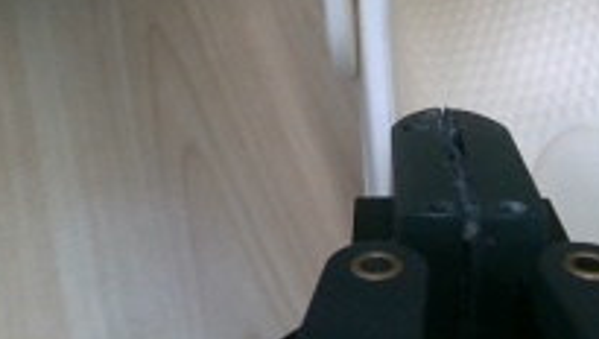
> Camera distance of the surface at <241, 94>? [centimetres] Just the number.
19.5
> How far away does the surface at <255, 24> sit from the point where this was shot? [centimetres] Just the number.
20.3
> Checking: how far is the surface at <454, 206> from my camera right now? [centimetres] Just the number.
8.0
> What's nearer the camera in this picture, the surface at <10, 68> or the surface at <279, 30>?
surface at <279, 30>
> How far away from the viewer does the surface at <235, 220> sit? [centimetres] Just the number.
18.0
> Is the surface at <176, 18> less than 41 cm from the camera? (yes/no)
Yes
